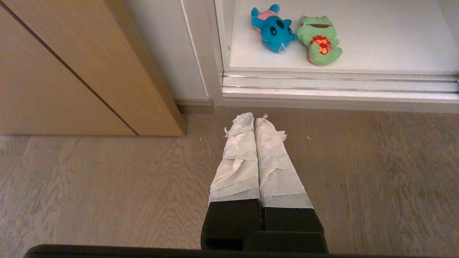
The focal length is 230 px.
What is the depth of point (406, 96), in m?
0.743
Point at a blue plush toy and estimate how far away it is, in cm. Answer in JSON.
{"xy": [278, 35], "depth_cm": 76.6}
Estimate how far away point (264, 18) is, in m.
0.807
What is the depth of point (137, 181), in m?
0.754
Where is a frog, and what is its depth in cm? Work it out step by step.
Position in the image: (316, 32)
Endpoints: (307, 16), (331, 62)
Size in pixels = sqrt((331 - 307)**2 + (62 - 16)**2) = 52 px
Real size ~ 17.7 cm
Depth = focal length * real size / size in pixels = 230 * 17.7 / 52 = 78.3 cm
